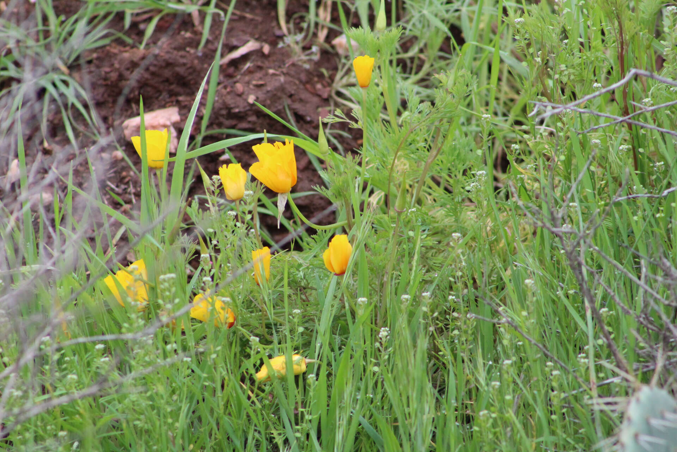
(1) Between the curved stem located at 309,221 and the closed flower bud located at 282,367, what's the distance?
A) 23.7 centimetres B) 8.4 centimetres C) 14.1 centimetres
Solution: C) 14.1 centimetres
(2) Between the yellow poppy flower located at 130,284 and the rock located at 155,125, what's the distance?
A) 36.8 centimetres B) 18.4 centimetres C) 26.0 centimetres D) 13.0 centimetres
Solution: A) 36.8 centimetres
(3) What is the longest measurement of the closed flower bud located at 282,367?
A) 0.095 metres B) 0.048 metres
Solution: B) 0.048 metres
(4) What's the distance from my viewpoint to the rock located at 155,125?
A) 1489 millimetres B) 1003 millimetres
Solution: B) 1003 millimetres
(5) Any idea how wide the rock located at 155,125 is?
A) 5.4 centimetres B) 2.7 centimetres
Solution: A) 5.4 centimetres
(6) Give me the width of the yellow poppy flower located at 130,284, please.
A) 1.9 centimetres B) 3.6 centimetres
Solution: B) 3.6 centimetres
